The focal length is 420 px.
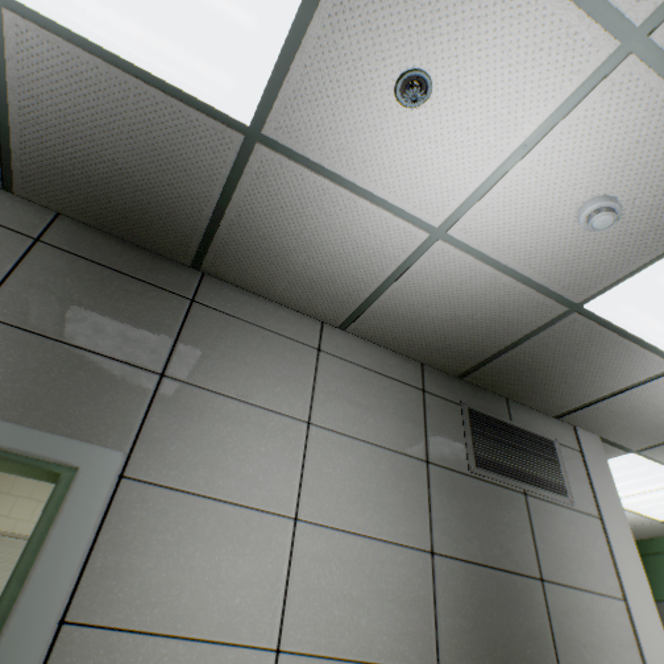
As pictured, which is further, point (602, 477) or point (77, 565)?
point (602, 477)

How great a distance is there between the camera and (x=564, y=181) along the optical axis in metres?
1.81

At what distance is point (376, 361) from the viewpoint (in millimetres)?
2848

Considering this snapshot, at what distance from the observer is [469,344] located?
2.81 m

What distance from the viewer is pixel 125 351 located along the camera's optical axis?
2050mm

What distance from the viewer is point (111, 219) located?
2208 millimetres

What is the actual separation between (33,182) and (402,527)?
2.62 meters

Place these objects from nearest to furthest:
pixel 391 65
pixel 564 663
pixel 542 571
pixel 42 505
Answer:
pixel 391 65 < pixel 564 663 < pixel 542 571 < pixel 42 505

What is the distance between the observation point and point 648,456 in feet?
12.8

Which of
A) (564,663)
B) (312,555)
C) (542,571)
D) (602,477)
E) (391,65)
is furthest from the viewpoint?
(602,477)

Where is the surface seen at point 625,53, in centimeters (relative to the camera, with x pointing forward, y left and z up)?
(141, -102, 97)

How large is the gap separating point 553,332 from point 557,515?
1.29 metres

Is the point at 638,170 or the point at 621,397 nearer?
the point at 638,170

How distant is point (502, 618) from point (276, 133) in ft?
8.87

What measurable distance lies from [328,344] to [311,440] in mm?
649

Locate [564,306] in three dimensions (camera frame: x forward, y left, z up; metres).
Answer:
(2.44, -1.34, 0.16)

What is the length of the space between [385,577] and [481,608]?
610mm

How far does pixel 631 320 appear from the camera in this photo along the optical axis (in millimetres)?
2487

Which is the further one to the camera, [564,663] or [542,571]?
[542,571]

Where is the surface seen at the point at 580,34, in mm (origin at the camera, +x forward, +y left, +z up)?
(1368, -837, 1006)

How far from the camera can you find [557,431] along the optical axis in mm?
3459

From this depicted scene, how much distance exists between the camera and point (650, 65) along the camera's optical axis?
1436 mm

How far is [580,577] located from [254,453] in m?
2.26
